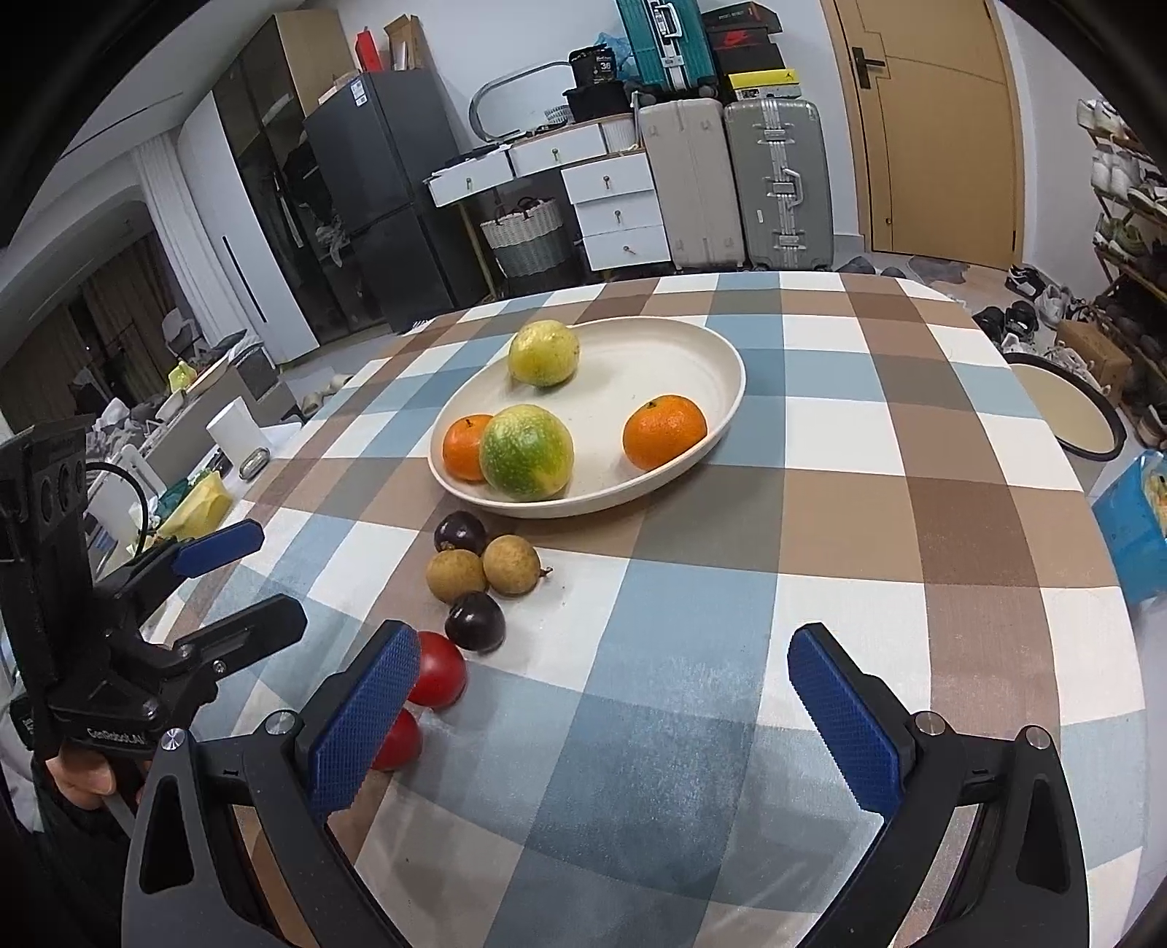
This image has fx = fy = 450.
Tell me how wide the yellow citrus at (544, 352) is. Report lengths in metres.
around 0.054 m
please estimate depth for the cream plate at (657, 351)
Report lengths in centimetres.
around 33.5 cm
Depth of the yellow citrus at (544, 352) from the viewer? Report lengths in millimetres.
around 310 mm
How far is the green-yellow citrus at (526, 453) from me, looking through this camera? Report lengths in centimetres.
around 22.0 cm
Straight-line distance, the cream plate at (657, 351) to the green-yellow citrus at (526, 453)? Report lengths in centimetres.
around 16.9 cm
